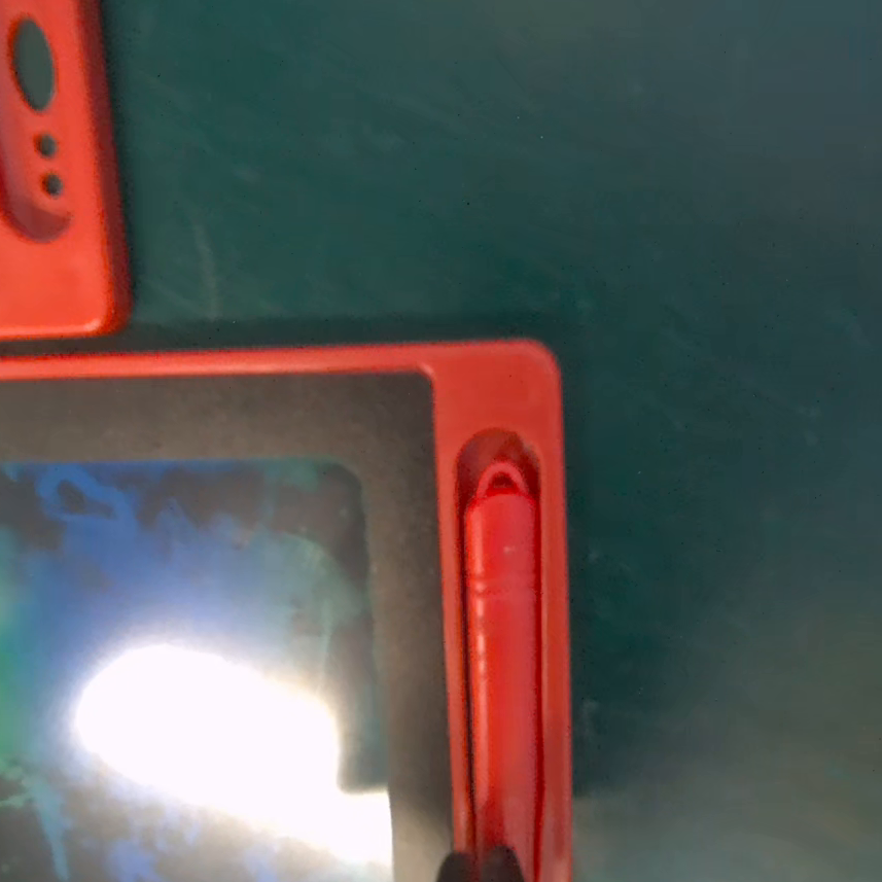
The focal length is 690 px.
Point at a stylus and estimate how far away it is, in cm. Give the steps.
Position in the image: (502, 656)
Opposite edges: (498, 464), (510, 847)
Apparent size = √((510 − 498)² + (847 − 464)²) = 383 px
Real size ≈ 4.5 cm
Depth = focal length × real size ÷ apparent size = 690 × 4.5 ÷ 383 = 8.1 cm
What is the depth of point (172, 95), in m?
0.079
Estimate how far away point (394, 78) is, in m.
0.077
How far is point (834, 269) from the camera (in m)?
0.079
